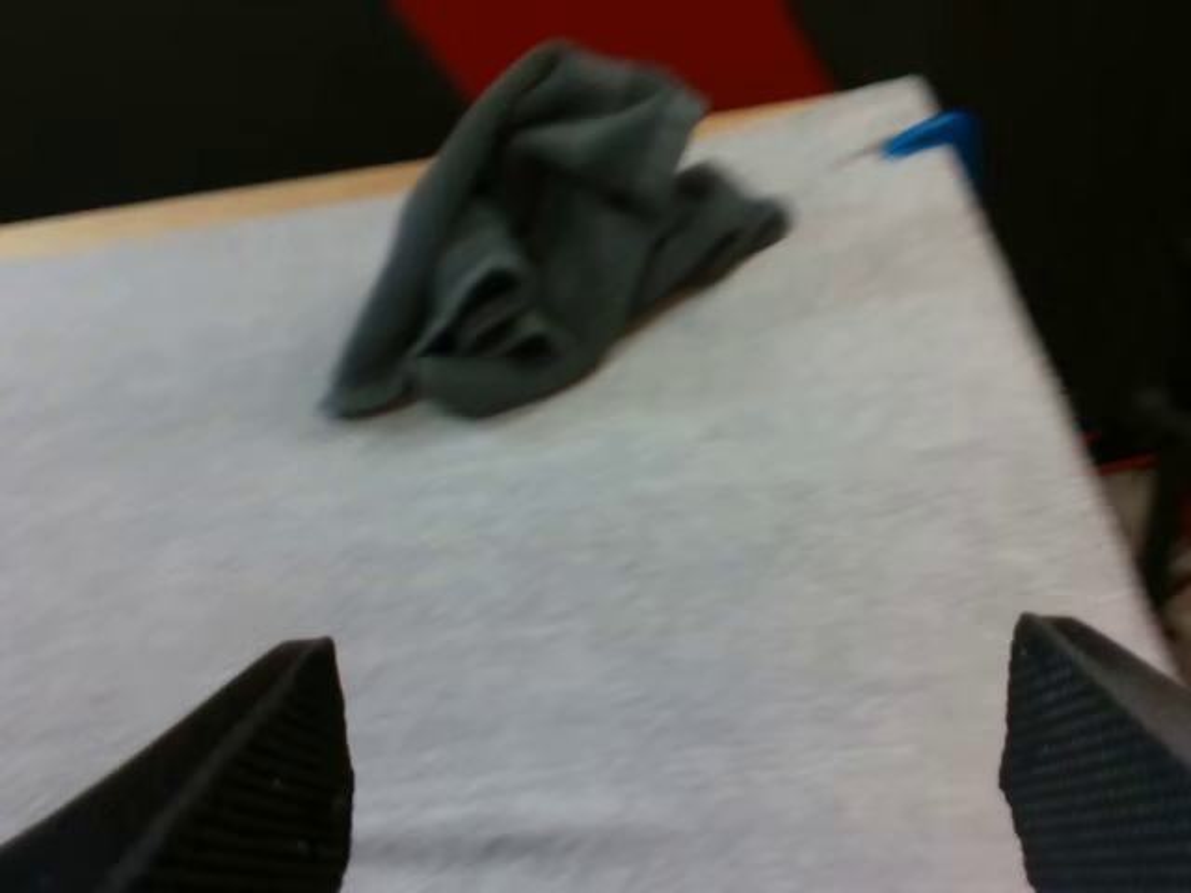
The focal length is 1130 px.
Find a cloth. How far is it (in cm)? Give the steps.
Pixel: (551, 224)
Edges: (337, 372), (700, 112)
Size in pixels = sqrt((700 - 337)^2 + (372 - 112)^2) = 447 px
Physical size: about 22.3 cm
Depth = focal length * physical size / size in pixels = 1130 * 22.3 / 447 = 56.4 cm
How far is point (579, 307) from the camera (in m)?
0.562
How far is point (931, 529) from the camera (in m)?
0.468
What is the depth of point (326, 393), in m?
0.582
